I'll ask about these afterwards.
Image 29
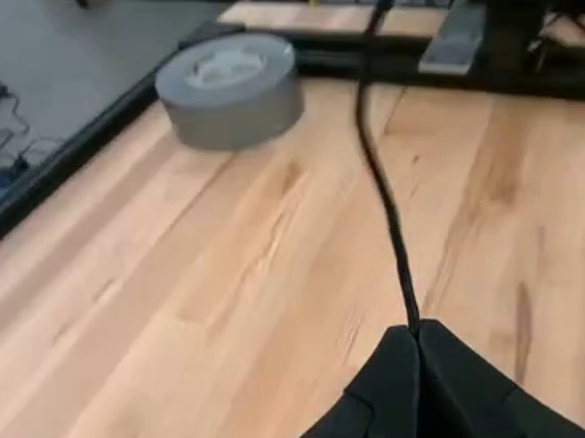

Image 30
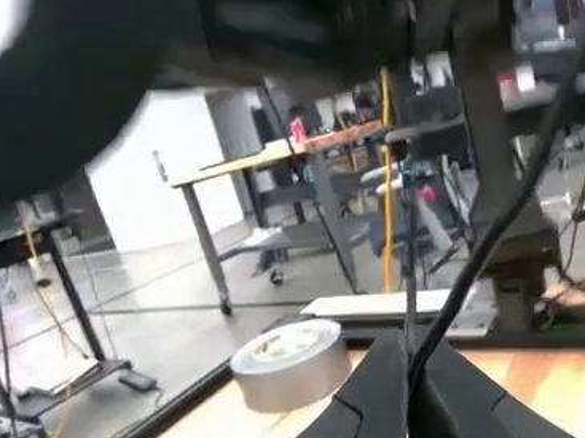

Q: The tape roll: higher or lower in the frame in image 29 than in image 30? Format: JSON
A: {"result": "higher"}
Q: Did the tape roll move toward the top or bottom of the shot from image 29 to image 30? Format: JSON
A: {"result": "bottom"}
